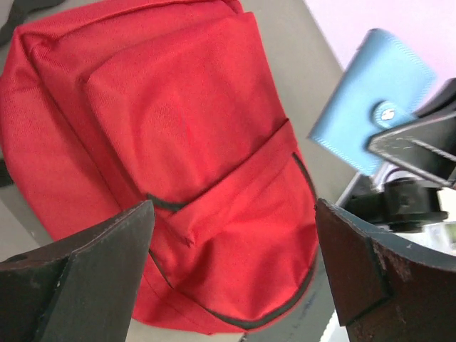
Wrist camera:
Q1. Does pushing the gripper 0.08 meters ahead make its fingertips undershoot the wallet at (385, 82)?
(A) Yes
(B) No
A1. A

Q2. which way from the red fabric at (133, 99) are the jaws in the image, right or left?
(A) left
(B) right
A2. B

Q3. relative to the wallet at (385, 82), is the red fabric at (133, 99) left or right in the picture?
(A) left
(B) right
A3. A

